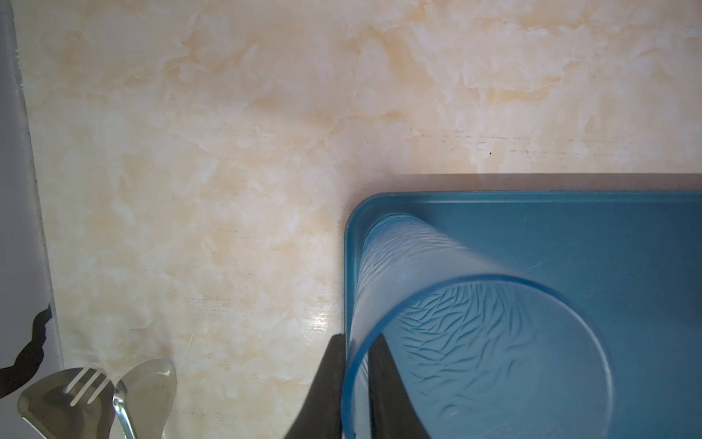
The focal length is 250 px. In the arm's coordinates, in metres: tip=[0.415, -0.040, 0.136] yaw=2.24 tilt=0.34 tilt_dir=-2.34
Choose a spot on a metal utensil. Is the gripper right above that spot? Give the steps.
Metal utensil: at (144, 390)
Spot straight below the gripper: (358, 252)
Error right in the image ≈ -0.181 m
Error up in the image ≈ -0.108 m
Image right, in the arm's axes = (cos(yaw), sin(yaw)) = (cos(2.24), sin(2.24)) = (-0.620, 0.784)
Image up, in the arm's axes = (-sin(yaw), cos(yaw)) = (-0.784, -0.620)
Move = error right * image right + error up * image up = -0.181 * (-0.620, 0.784) + (-0.108) * (-0.784, -0.620) = (0.197, -0.075) m
New position = tip + move = (0.415, -0.040) + (0.197, -0.075) = (0.612, -0.115) m
Length of the move = sqrt(0.197^2 + (-0.075)^2) = 0.211 m
Lined up (within 0.02 m)? 0.211 >= 0.02, so no
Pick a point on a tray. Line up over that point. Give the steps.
Tray: at (612, 247)
Spot straight below the gripper: (358, 252)
Error right in the image ≈ 0.215 m
Error up in the image ≈ 0.004 m
Image right, in the arm's axes = (cos(yaw), sin(yaw)) = (cos(2.24), sin(2.24)) = (-0.620, 0.784)
Image up, in the arm's axes = (-sin(yaw), cos(yaw)) = (-0.784, -0.620)
Move = error right * image right + error up * image up = 0.215 * (-0.620, 0.784) + 0.004 * (-0.784, -0.620) = (-0.136, 0.166) m
New position = tip + move = (0.415, -0.040) + (-0.136, 0.166) = (0.279, 0.126) m
Length of the move = sqrt((-0.136)^2 + 0.166^2) = 0.215 m
Lined up already (within 0.02 m)? 0.215 >= 0.02, so no
